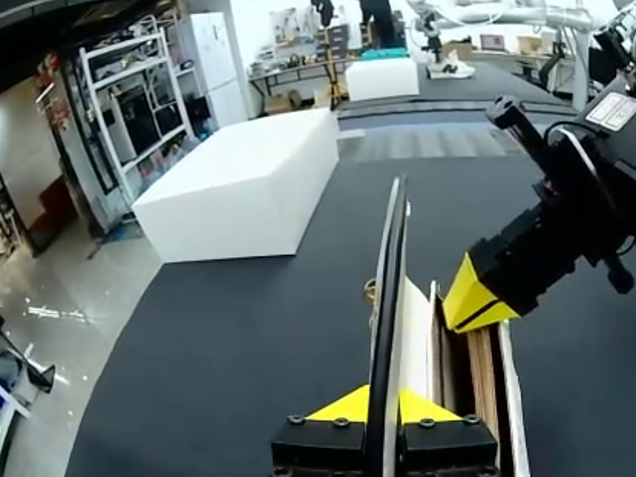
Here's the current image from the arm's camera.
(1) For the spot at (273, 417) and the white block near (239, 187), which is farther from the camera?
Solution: It would be the white block near (239, 187).
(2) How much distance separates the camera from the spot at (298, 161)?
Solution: The camera is 56 cm from the spot at (298, 161).
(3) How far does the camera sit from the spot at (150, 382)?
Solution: That's 39 cm.
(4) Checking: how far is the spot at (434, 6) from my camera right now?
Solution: Depth: 113 cm.
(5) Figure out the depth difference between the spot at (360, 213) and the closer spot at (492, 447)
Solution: The spot at (360, 213) is 53 cm farther back.
